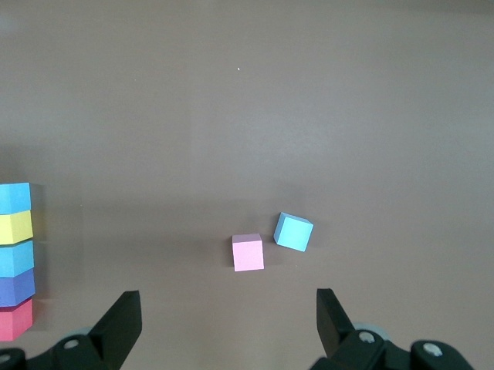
Prompt: If the photo were rotated 90 degrees clockwise, would the light blue block at (16, 256) appear below or above the pink block at (248, 246)?
Response: Above

Prompt: Suppose a caption reads 'the yellow block at (16, 227) appears on the right side of the pink block at (248, 246)'. Is the caption in error?
Response: Yes

Prompt: Which side, right or left, should the arm veer to avoid clipping the yellow block at (16, 227)?
Response: Right

